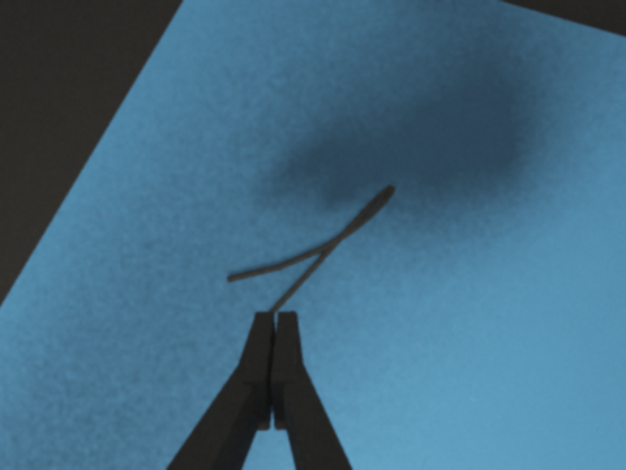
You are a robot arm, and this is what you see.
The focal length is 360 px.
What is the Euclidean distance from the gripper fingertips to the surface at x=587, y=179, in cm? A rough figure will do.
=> about 20 cm
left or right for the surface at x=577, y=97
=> right
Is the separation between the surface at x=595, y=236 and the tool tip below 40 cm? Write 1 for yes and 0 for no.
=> 1
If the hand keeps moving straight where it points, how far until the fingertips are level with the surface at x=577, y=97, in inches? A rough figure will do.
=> about 5 in
